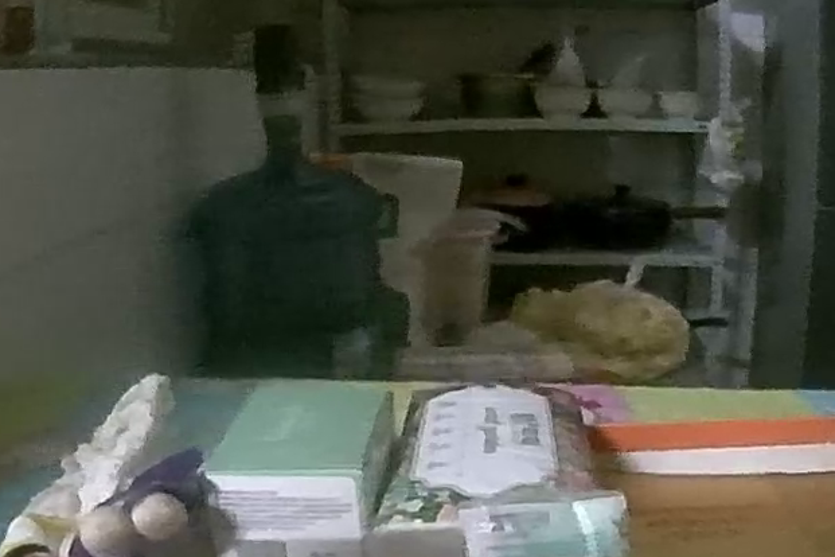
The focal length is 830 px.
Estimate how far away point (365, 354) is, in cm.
112.7
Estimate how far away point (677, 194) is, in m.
2.201
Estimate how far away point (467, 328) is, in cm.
159.4
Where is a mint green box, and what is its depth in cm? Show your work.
Position in the image: (296, 466)
Edges: (210, 478), (376, 500)
Size in the image = sqrt((376 - 210)^2 + (500 - 478)^2) = 167 px
Physical size: about 6.2 cm
Distance from the camera = focal length * physical size / size in the image = 830 * 6.2 / 167 = 30.8 cm
